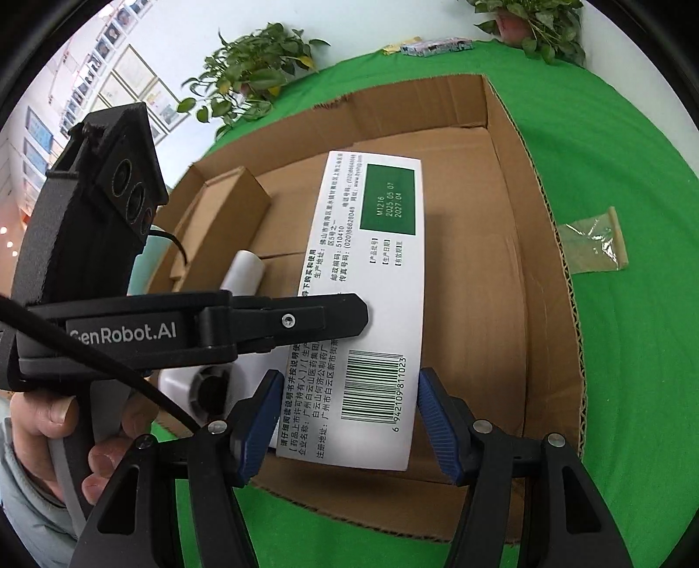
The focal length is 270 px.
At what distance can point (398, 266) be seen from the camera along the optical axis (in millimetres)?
143

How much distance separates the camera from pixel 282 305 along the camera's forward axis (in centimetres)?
10.2

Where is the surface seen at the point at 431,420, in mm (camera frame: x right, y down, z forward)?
(33, 47, 97)

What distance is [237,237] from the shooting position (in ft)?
0.931

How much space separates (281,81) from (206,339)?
3.292 feet

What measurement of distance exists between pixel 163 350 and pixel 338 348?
81 mm

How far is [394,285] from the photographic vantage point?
140mm

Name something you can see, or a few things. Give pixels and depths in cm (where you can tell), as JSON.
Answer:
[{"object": "carton", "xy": [503, 262], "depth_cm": 17.9}, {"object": "clear plastic bag", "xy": [594, 245]}, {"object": "green cloth", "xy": [634, 350]}, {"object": "medicine box", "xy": [371, 284], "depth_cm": 14.0}]

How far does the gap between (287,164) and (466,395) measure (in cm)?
39.0

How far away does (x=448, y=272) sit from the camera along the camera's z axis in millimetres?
194

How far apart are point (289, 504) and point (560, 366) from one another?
0.660 feet

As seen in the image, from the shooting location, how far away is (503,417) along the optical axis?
5.33 inches

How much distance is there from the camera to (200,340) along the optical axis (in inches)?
3.09

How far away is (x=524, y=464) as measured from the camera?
0.059m

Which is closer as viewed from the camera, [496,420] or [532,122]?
[496,420]

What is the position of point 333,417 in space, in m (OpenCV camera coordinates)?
(-0.007, 0.054, 0.119)

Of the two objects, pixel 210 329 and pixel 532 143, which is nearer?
pixel 210 329

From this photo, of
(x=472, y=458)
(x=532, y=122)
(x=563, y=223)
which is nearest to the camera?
(x=472, y=458)
